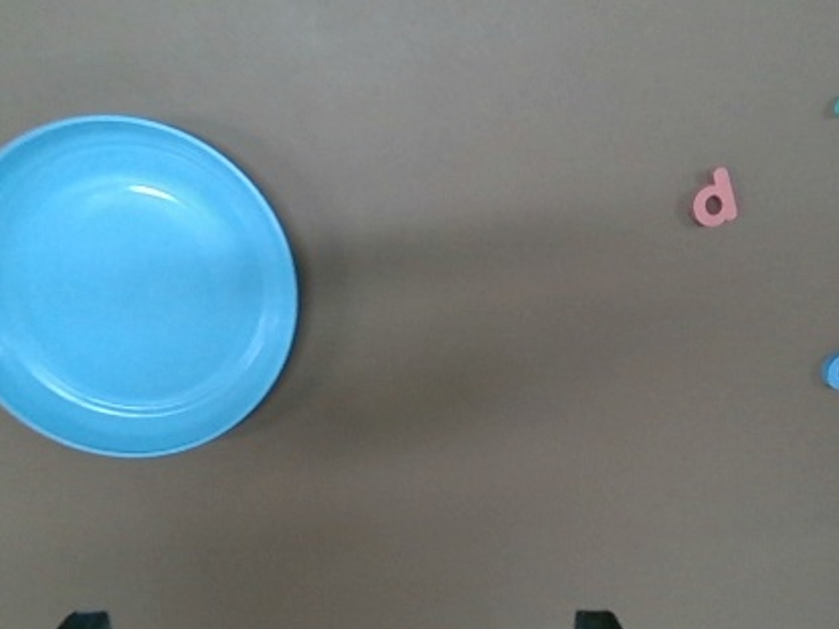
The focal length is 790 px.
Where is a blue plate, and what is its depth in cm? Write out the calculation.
Pixel: (120, 282)
Edge pixels: (119, 116), (119, 456)
Apparent span = 456 - 116 = 340 px
Real span ≈ 19.7 cm
Distance = focal length * real span / apparent span = 790 * 19.7 / 340 = 45.8 cm
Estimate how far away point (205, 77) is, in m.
0.44
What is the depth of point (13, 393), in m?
0.46
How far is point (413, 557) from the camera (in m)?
0.52
